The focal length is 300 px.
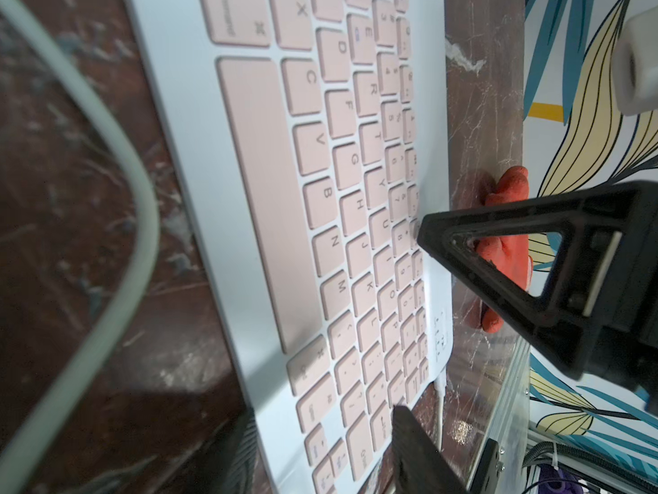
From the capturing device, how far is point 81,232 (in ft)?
0.199

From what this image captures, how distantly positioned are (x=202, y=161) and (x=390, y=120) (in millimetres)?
87

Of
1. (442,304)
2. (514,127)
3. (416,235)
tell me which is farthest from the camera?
(514,127)

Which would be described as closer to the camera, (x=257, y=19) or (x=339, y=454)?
(x=257, y=19)

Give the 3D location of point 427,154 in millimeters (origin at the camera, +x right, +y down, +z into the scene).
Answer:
(52, -46, 162)

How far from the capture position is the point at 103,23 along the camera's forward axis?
0.196 feet

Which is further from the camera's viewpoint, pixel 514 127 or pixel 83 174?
pixel 514 127

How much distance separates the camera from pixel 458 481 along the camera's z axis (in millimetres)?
66

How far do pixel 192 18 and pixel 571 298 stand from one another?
0.474ft

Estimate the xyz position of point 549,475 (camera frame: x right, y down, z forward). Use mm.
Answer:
(434, 421, 603)

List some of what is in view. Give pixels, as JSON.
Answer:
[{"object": "white cable plug", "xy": [441, 390]}]

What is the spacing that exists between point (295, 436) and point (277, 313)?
0.152ft

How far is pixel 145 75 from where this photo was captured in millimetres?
66

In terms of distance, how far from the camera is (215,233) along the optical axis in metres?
0.082

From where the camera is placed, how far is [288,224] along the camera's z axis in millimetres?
98

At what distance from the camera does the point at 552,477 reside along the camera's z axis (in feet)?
1.930

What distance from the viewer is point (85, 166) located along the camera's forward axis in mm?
60

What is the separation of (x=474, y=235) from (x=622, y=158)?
34.0cm
